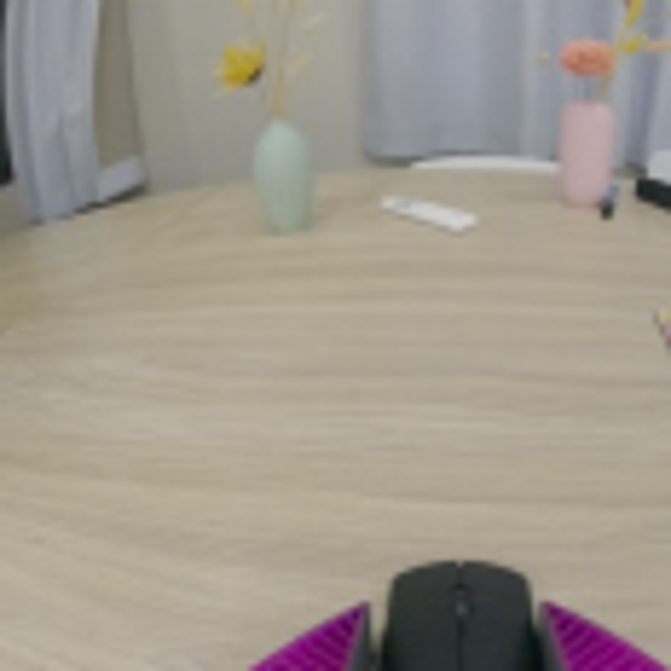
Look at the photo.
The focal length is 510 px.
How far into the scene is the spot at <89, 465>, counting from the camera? 29.9 cm
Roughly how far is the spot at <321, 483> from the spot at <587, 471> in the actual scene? 14.1 cm
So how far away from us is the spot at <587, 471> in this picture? 23.2 cm
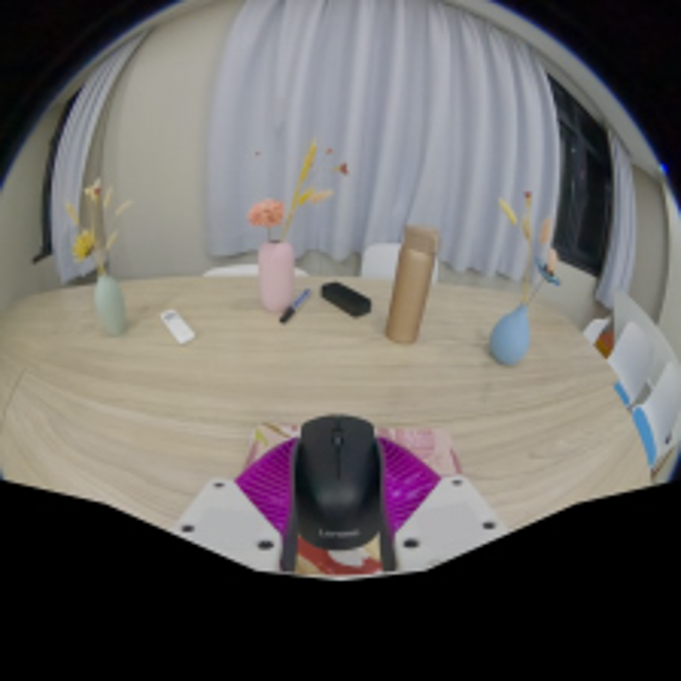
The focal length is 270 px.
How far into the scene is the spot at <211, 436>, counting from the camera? 28.8 cm
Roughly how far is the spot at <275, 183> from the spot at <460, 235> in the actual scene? 81.6 cm
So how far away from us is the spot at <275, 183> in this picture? 87.9 cm
